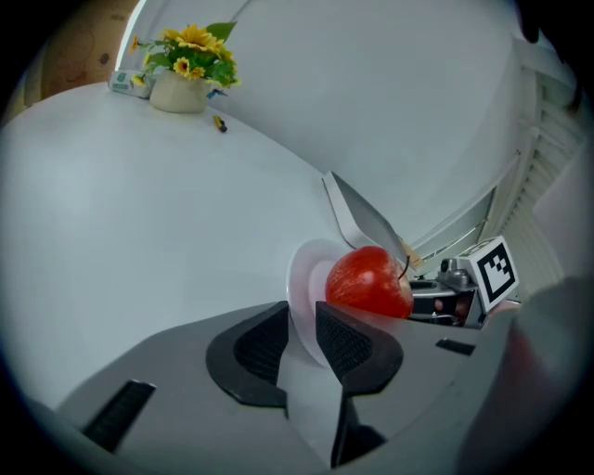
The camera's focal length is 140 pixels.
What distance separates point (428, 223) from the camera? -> Around 999 millimetres.
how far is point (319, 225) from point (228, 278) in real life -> Around 159 millimetres.
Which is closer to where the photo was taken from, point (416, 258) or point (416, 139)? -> Point (416, 139).
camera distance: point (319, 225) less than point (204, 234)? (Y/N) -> N.
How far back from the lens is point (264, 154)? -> Around 256 millimetres.
